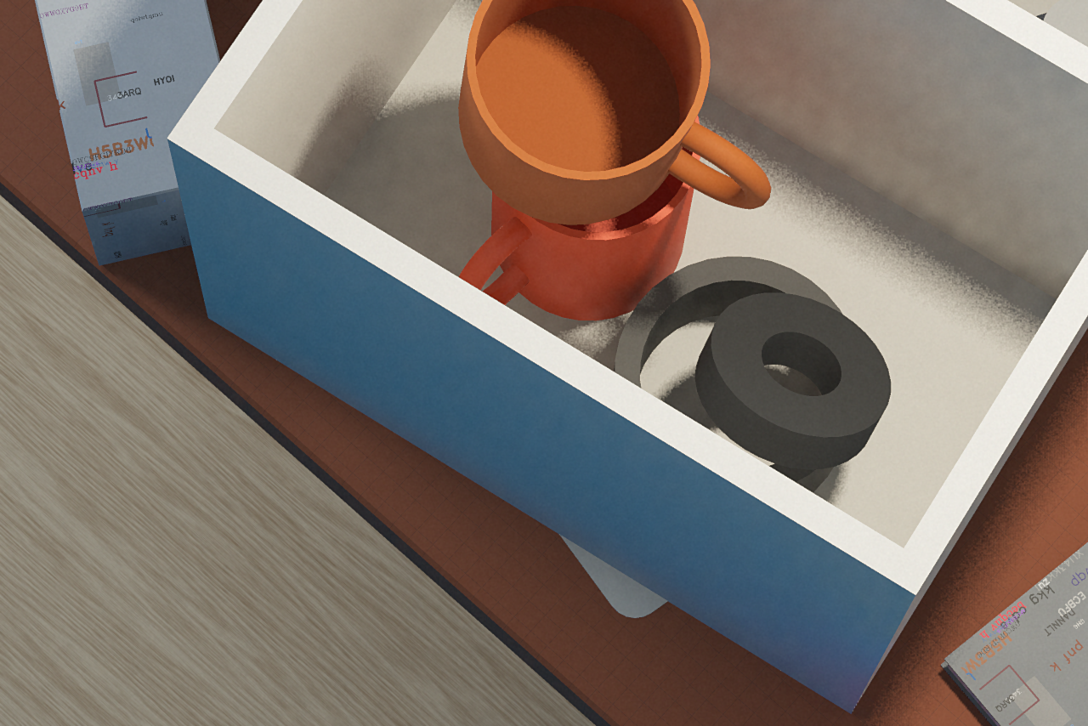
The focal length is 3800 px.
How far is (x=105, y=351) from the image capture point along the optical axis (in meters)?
2.37

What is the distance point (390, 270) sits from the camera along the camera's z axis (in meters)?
1.30

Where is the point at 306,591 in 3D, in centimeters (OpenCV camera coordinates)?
(-14.6, 14.0, 232.7)

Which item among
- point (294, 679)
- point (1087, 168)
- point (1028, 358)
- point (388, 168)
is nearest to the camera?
point (1028, 358)

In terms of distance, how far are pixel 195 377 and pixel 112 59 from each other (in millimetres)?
900

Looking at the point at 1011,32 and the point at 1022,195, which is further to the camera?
the point at 1022,195

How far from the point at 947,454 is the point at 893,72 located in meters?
0.17

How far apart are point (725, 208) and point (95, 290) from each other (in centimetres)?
91.4

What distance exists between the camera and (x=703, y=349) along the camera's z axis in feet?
4.71

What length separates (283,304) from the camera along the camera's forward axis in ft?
4.68

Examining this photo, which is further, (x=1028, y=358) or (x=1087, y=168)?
(x=1087, y=168)

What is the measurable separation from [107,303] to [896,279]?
943 mm

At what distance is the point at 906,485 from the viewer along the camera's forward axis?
150.4 centimetres

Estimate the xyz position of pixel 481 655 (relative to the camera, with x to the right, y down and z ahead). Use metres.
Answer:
(-0.038, 0.178, 2.318)

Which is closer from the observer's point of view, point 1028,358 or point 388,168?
point 1028,358

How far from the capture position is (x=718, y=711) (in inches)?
58.31

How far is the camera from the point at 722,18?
57.70 inches

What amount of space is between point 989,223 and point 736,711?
0.22m

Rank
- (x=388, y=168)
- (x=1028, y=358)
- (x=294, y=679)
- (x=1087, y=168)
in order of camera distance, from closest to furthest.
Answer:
(x=1028, y=358), (x=1087, y=168), (x=388, y=168), (x=294, y=679)

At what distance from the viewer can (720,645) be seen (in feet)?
4.88

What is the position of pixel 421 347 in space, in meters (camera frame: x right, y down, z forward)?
(-0.044, -0.006, 1.361)

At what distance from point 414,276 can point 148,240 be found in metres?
0.24

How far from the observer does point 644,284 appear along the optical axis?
1.49 metres
